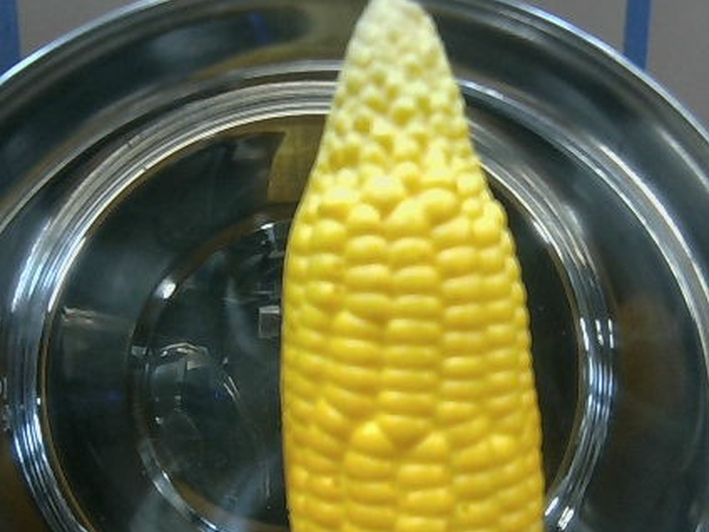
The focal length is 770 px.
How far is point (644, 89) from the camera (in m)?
0.173
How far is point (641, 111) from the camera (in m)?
0.176
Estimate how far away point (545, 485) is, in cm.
27.8
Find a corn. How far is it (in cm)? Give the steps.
Position in the image: (408, 400)
Opposite edges: (282, 365), (529, 351)
Apparent size = √((529 − 282)² + (365 − 351)²) = 247 px
Actual size ≈ 3.9 cm
Depth = focal length × actual size ÷ apparent size = 770 × 3.9 ÷ 247 = 12.2 cm
